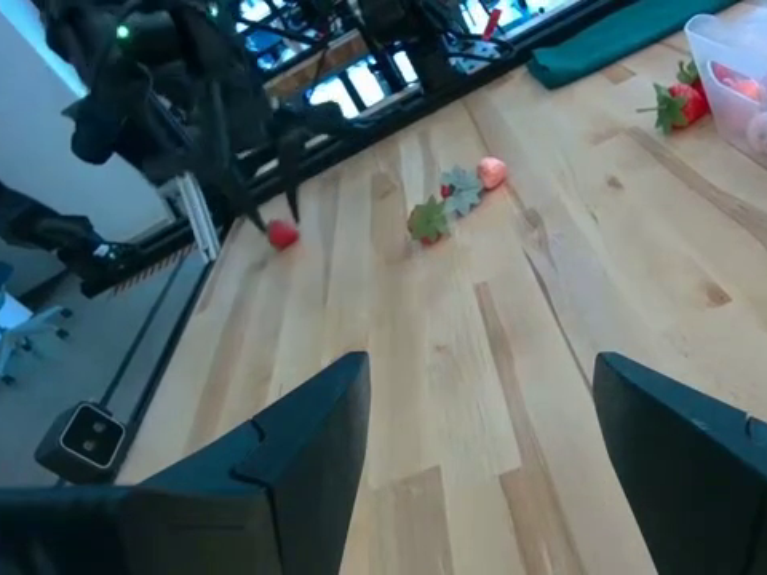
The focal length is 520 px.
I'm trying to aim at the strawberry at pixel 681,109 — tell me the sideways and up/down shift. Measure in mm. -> 167 millimetres to the right, then 44 millimetres up
